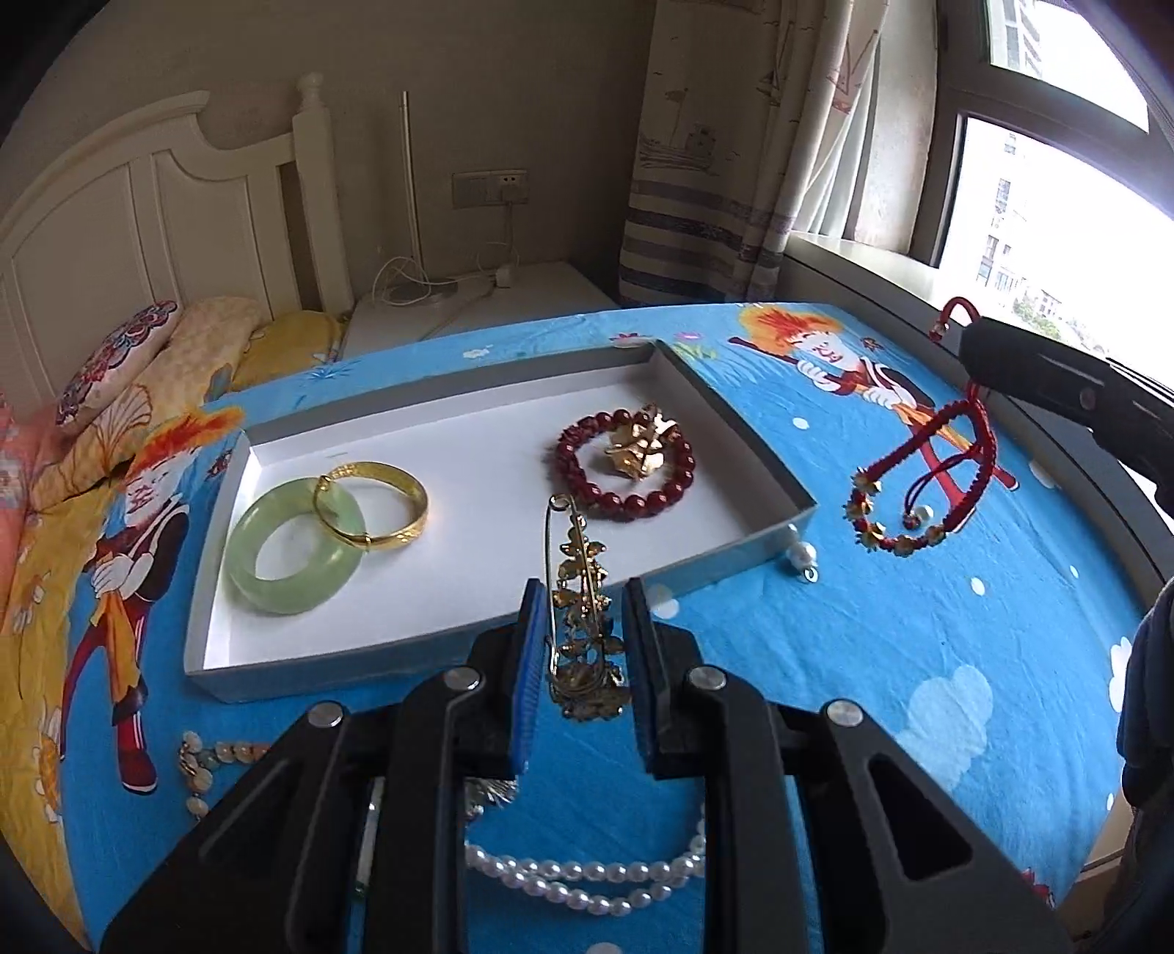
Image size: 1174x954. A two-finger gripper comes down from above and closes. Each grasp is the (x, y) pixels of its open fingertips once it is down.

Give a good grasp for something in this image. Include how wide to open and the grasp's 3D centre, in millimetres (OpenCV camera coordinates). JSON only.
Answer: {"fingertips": [[543, 455], [705, 474]], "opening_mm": 90, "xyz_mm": [21, -10, 247]}

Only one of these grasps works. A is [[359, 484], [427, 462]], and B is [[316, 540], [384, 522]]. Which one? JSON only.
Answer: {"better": "B", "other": "finger_hits_object"}

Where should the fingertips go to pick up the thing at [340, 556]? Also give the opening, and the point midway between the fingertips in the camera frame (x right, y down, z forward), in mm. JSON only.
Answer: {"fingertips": [[299, 555], [395, 502]], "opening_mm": 59, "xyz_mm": [-120, 23, 204]}

